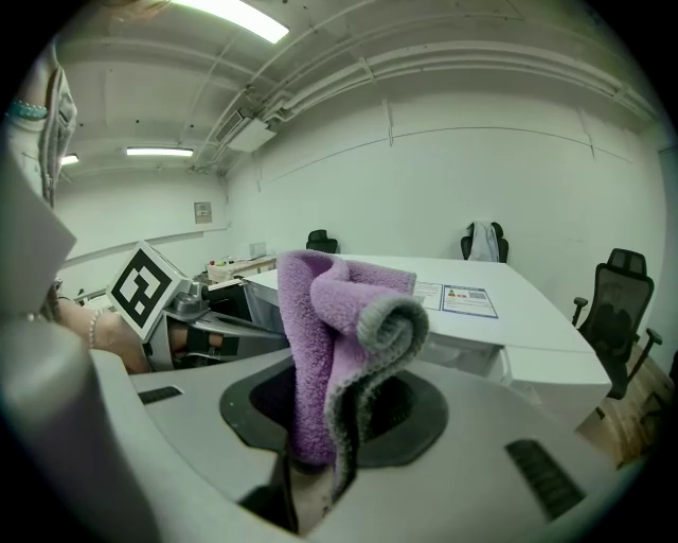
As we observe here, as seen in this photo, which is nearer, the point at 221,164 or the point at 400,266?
the point at 400,266

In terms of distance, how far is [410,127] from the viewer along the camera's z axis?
1.370m

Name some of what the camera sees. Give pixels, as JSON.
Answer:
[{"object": "purple cloth", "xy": [339, 330]}]

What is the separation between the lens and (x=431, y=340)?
3.88 inches

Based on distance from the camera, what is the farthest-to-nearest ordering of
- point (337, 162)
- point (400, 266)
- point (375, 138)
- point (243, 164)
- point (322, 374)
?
point (243, 164) > point (337, 162) > point (375, 138) > point (400, 266) > point (322, 374)

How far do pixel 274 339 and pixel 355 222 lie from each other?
1964 millimetres

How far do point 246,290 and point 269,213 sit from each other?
3021mm

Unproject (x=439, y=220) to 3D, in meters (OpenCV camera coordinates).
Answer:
(1.031, -0.508, 1.473)

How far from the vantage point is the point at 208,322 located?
0.124 m

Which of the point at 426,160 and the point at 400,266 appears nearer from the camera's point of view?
the point at 400,266

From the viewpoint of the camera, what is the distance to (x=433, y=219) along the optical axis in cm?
149.9

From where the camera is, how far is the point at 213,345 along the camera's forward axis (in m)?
0.116

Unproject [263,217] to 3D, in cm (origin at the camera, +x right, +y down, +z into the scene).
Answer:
(-152.9, -102.4, 296.4)

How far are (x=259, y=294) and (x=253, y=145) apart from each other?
3508mm

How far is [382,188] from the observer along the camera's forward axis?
1.712 m

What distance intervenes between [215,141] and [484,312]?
4.006m

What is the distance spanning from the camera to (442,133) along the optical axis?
1.220 meters

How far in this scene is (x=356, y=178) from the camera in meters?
1.851
